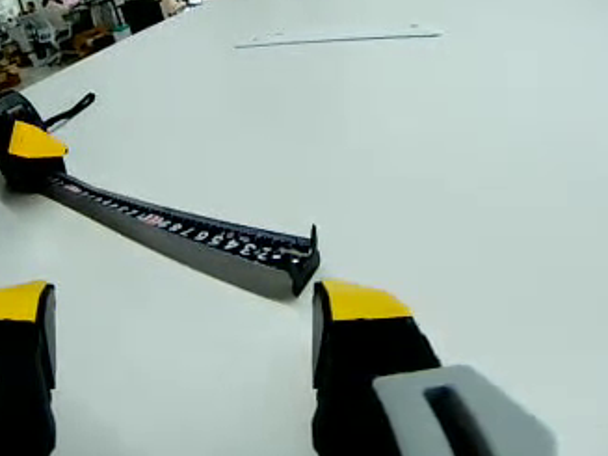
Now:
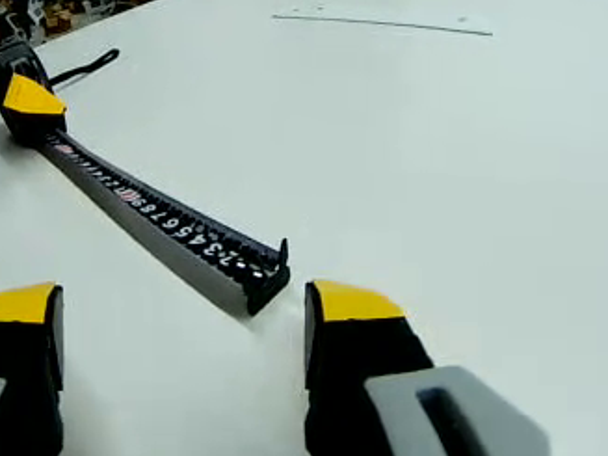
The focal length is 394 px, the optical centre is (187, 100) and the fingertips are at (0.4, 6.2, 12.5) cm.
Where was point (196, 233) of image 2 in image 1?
[228, 239]
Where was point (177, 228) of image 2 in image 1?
[209, 238]
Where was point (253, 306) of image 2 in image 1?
[297, 288]
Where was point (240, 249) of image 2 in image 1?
[273, 244]
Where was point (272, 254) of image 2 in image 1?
[303, 241]
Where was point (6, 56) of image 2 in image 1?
[1, 105]
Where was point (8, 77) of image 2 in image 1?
[10, 124]
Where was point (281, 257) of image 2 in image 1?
[312, 243]
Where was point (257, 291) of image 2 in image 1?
[299, 274]
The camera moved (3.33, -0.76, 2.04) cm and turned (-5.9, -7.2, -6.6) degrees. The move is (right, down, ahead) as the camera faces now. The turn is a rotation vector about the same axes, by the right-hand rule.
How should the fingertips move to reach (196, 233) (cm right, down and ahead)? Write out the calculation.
Same point in image 1: (228, 239)
Lens distortion: small
With the camera's turn undone = (228, 239) rotated by (5.9, 7.2, 6.6) degrees = (263, 203)
Shift in x = 263 − 196 = 67 px
Pixels from centre = 263 − 187 = 76 px
Depth = (focal length × move right − pixels from centre × move ahead) / shift = (394 × 3.33 − 76 × 2.04) / 67 = (1312.02 − 155.04) / 67 = 1156.98 / 67 = 17.3 cm
Right of the camera ≈ 0.4 cm
Down from the camera ≈ 6.1 cm
From the fingertips = (right, down, depth) − fingertips = (0.4, 6.1, 17.3) − (0.4, 6.2, 12.5) = (0.0, -0.1, 4.8) cm
If I closed now, would that point be between the fingertips? no
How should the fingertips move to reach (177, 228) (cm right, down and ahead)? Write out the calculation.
Same point in image 1: (209, 238)
Lens distortion: small
With the camera's turn undone = (209, 238) rotated by (5.9, 7.2, 6.6) degrees = (244, 200)
Shift in x = 244 − 177 = 67 px
Pixels from centre = 244 − 187 = 57 px
Depth = (focal length × move right − pixels from centre × move ahead) / shift = (394 × 3.33 − 57 × 2.04) / 67 = (1312.02 − 116.28) / 67 = 1195.74 / 67 = 17.8 cm
Right of the camera ≈ -0.4 cm
Down from the camera ≈ 6.0 cm
From the fingertips = (right, down, depth) − fingertips = (-0.4, 6.0, 17.8) − (0.4, 6.2, 12.5) = (-0.8, -0.2, 5.3) cm
If I closed now, would that point be between the fingertips? no
